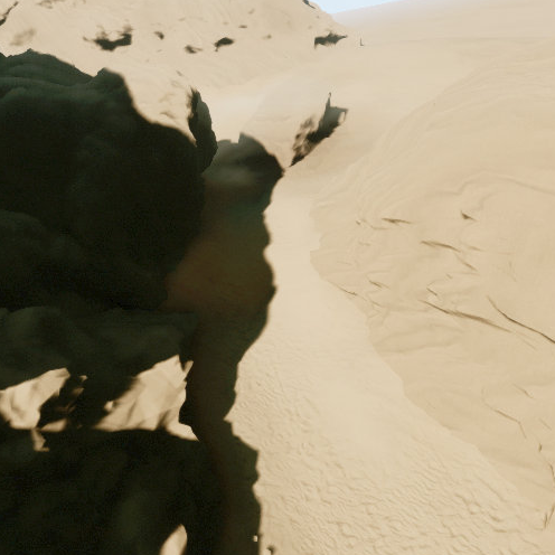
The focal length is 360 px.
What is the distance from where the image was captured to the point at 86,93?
2458 centimetres

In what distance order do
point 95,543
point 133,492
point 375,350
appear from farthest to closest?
point 375,350
point 133,492
point 95,543

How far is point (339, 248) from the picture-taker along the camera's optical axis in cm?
2145

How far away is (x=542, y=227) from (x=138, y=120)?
23.0 m

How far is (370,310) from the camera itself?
19.2 meters

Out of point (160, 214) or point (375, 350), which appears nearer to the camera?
point (375, 350)

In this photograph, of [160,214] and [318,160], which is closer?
[160,214]

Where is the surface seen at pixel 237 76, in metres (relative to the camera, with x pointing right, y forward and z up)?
(-5.87, 52.54, 28.85)

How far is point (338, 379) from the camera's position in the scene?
57.4 ft

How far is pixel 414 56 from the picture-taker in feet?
154

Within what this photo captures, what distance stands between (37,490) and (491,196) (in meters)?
16.3

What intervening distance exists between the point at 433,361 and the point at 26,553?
49.4 feet

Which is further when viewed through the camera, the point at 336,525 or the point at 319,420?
the point at 319,420

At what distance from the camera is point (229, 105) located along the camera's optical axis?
49.7m

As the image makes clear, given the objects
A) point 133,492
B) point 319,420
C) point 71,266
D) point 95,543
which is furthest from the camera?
point 71,266

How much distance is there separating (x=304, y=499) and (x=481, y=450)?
7.14 meters

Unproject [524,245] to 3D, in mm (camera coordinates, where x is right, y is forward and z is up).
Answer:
(7753, 11859, 977)

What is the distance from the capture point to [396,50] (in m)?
49.1

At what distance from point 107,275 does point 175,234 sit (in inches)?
217

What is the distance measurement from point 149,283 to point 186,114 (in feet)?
40.0

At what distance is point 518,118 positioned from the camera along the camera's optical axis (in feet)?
40.9

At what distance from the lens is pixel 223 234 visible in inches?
1078

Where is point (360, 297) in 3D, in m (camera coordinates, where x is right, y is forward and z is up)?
(4.45, 19.63, -1.10)
